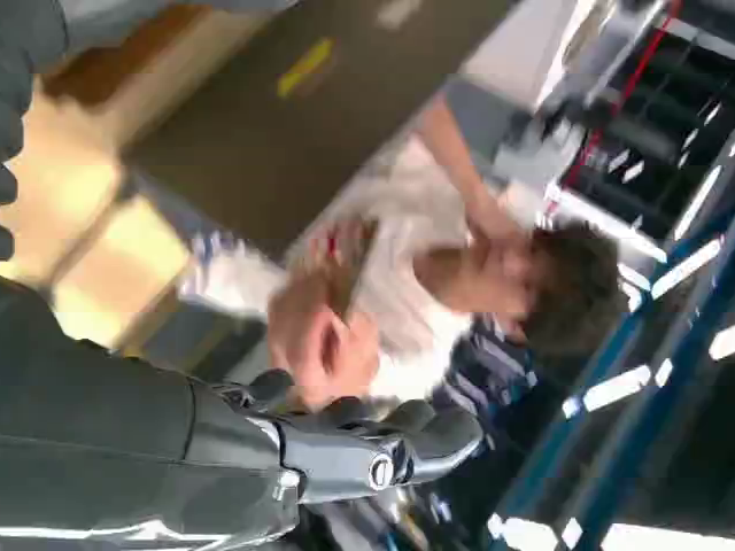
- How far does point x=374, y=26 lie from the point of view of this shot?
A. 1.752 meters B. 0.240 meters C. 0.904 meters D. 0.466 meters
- D
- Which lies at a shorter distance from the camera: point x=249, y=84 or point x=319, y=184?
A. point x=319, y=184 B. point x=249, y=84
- A
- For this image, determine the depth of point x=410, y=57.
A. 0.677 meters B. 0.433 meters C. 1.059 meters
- B
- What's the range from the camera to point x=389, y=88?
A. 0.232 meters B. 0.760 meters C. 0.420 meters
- C
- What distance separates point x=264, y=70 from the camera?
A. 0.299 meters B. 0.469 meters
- B
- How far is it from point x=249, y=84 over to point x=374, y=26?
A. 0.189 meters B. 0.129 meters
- B
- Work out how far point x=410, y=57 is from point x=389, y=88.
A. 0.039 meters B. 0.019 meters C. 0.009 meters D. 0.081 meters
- A
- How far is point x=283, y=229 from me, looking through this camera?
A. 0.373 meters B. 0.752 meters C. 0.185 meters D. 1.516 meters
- A
